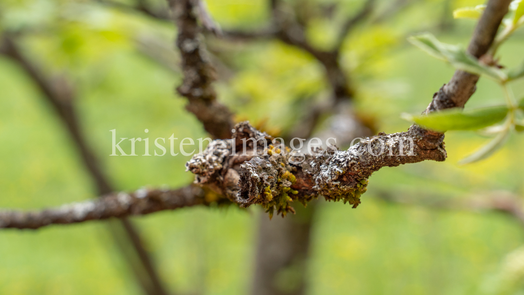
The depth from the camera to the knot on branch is 26.5 centimetres.
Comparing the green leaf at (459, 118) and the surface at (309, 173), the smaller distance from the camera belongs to the green leaf at (459, 118).
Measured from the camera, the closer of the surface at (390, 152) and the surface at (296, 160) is the surface at (390, 152).
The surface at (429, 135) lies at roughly 23.3 centimetres from the camera.
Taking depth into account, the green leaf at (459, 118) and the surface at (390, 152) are 3.4 centimetres apart.
